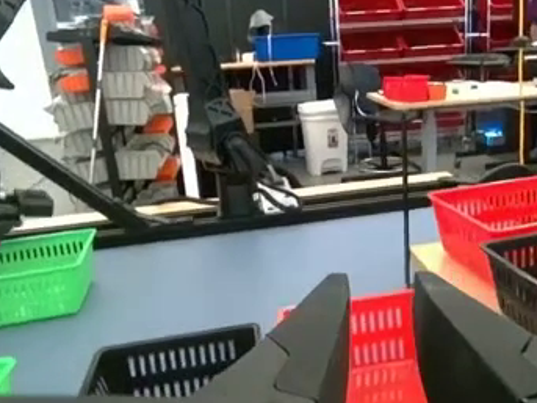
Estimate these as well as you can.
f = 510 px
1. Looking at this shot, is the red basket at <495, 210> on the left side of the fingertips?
No.
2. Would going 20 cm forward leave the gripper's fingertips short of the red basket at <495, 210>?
Yes.
